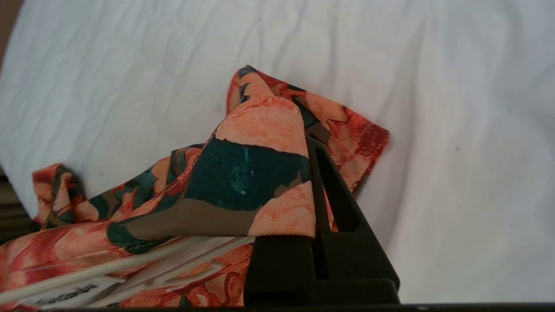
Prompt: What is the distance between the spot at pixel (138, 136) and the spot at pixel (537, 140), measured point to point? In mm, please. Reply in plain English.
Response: As the crow flies, the spot at pixel (138, 136) to the spot at pixel (537, 140) is 415 mm.

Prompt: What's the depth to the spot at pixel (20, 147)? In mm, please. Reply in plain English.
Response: The range from the camera to the spot at pixel (20, 147) is 570 mm.

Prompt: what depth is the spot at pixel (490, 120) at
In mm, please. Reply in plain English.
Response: In this image, the depth of the spot at pixel (490, 120) is roughly 189 mm.

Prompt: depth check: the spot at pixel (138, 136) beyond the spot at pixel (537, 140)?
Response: Yep.

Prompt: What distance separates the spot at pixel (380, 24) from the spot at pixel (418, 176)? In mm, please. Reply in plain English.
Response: The distance of the spot at pixel (380, 24) from the spot at pixel (418, 176) is about 140 mm.

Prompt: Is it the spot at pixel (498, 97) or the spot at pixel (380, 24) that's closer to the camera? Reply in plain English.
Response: Between the spot at pixel (498, 97) and the spot at pixel (380, 24), the lens is nearest to the spot at pixel (498, 97).

